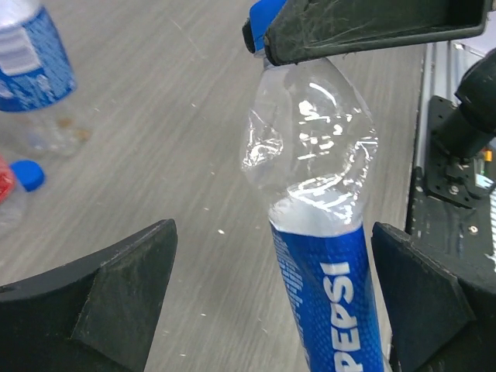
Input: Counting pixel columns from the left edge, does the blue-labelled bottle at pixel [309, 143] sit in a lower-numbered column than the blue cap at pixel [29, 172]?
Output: no
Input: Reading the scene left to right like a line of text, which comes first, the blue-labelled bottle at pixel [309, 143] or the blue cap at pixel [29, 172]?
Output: the blue cap
